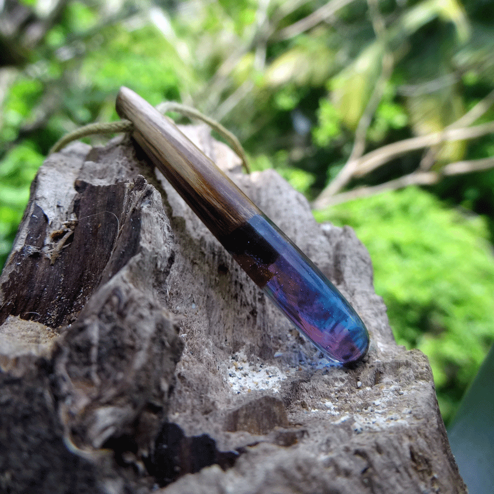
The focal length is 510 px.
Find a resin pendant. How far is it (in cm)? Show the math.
Position in the image: (250, 236)
Endpoints: (118, 94), (360, 357)
Size in pixels = sqrt((360 - 118)**2 + (357 - 94)**2) = 357 px
Physical size ~ 5.2 cm
Depth = focal length * physical size / size in pixels = 510 * 5.2 / 357 = 7.4 cm
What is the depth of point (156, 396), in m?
0.057
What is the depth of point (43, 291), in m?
0.075
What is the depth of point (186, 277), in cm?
8.0
